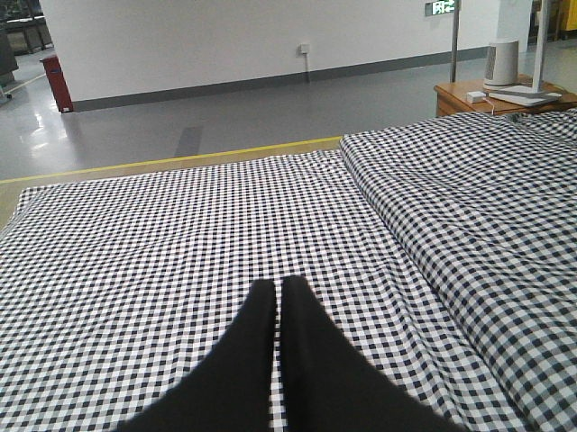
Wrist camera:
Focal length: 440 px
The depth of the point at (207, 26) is 438 cm.
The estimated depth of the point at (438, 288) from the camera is 75 cm.
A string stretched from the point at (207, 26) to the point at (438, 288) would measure 417 cm.
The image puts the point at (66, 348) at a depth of 77 cm.
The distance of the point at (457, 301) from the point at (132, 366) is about 52 cm.
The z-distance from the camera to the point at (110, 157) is 328 cm.
